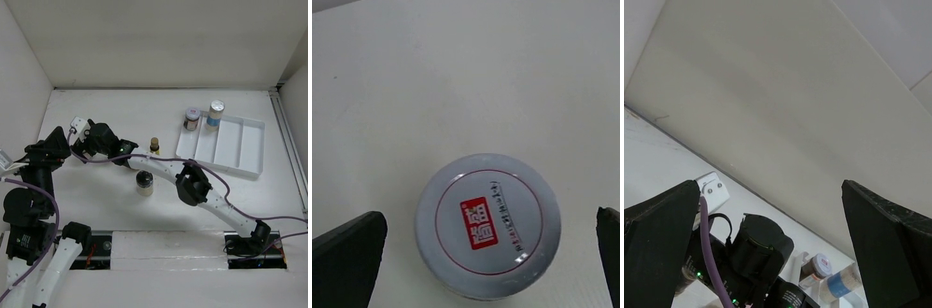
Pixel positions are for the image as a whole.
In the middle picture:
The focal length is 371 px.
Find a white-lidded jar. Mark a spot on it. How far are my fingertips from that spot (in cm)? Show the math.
Where the fingertips would meet: at (490, 217), depth ≈ 14.9 cm
White-lidded jar: at (487, 226), depth ≈ 14.8 cm
Ahead = object depth - fingertip depth = 14.8 - 14.9 = -0.1 cm
Right of the fingertips ≈ -0.1 cm
Down from the fingertips ≈ 0.3 cm
Distance = √(ahead² + right² + down²) = √((-0.1)² + (-0.1)² + 0.3²) = 0.3 cm
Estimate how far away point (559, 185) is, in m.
0.260
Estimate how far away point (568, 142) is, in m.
0.274
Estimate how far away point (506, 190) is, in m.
0.155
